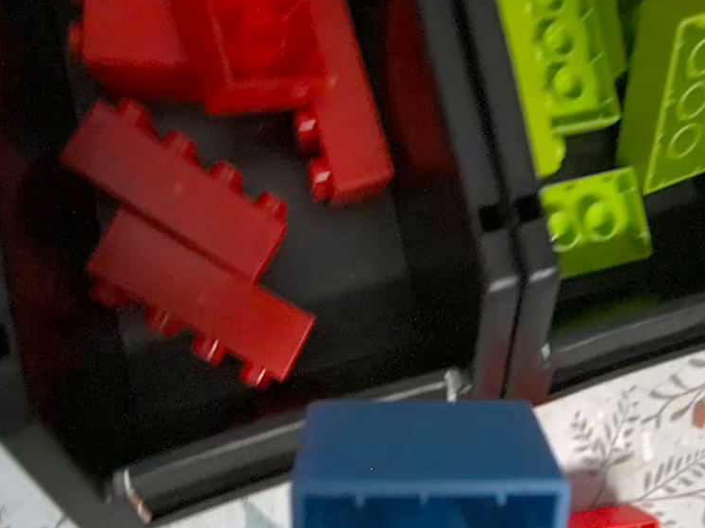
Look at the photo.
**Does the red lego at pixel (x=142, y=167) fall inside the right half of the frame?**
no

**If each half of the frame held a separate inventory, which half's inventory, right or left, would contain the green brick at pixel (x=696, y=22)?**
right

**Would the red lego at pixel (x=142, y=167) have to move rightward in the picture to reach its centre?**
yes

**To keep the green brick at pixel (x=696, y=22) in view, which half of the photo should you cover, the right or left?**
left

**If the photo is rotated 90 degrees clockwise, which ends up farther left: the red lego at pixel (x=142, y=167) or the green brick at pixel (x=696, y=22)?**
the red lego

